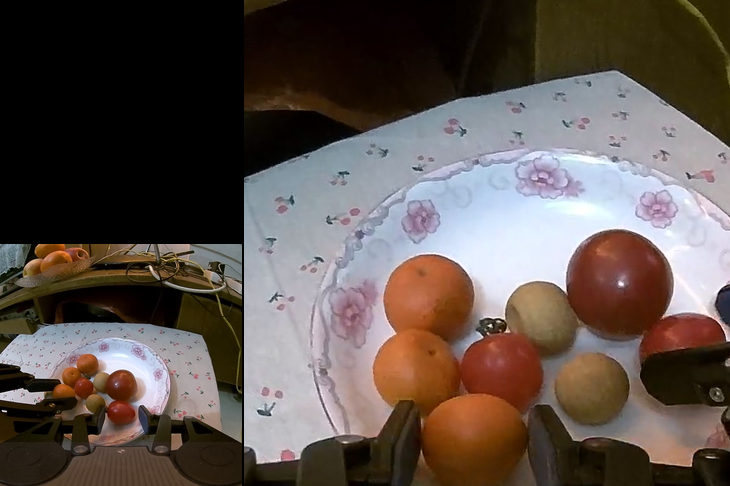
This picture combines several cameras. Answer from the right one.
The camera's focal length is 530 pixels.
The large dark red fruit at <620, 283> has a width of 4.1 cm.
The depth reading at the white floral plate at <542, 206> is 24.8 cm.
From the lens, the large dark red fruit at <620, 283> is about 18.3 cm away.
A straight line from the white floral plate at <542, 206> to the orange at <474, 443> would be 13.3 cm long.
